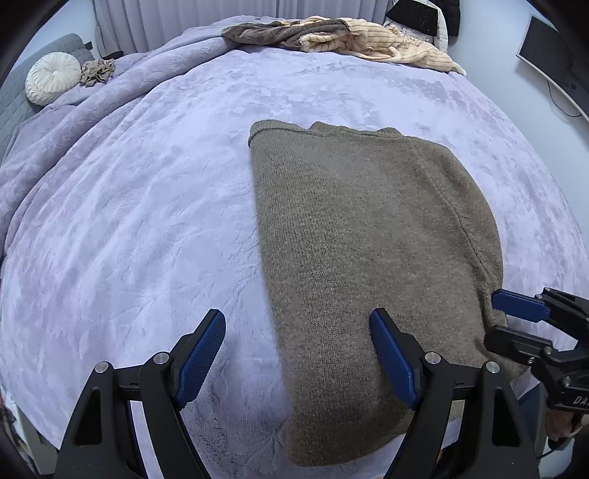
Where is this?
This looks like a bedroom, with the view centred on a bed.
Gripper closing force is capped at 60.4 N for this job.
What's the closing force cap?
The closing force is capped at 60.4 N.
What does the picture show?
Black grippers with blue pads reach over a grey-brown knit garment lying on a pale lavender bedspread, with more fabric and a round cushion further back.
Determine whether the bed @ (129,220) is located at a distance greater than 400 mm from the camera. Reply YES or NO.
NO.
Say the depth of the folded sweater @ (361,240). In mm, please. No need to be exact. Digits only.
139
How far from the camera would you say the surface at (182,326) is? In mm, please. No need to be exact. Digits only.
146
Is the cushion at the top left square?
No, the cushion at the top left is round.
